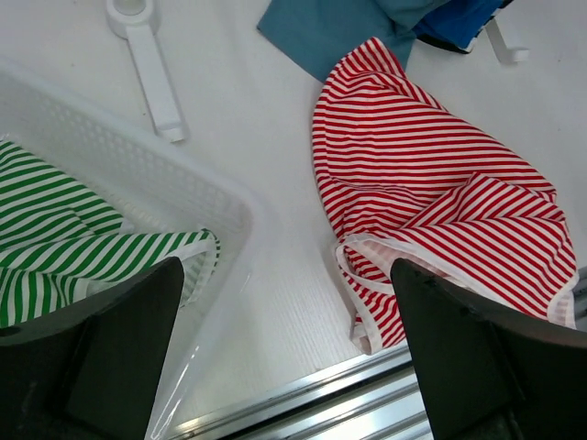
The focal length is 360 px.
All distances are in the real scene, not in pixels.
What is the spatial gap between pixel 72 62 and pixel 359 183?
1.223 ft

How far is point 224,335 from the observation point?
1.219 feet

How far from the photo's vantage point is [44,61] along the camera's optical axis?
0.419 meters

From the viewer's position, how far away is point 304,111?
1.486 ft

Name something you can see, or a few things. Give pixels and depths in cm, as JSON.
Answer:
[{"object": "white basket", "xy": [138, 156], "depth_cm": 32.2}]

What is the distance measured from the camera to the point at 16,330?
3.05 inches

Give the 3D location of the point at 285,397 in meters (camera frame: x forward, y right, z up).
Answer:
(0.366, -0.009, -0.179)

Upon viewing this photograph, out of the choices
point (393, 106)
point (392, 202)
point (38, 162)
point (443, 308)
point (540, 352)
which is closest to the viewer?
point (540, 352)

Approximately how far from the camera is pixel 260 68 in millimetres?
460

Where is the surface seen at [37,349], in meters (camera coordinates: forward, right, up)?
(0.065, -0.047, -0.023)

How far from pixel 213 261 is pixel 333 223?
5.64 inches

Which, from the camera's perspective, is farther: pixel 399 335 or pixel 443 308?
pixel 399 335

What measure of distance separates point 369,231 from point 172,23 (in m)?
0.365

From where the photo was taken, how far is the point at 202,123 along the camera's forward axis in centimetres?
42.8

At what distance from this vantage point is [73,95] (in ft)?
1.010

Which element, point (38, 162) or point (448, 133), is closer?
point (38, 162)

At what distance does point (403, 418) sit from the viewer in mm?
376

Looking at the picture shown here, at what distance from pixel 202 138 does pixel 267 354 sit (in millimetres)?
256
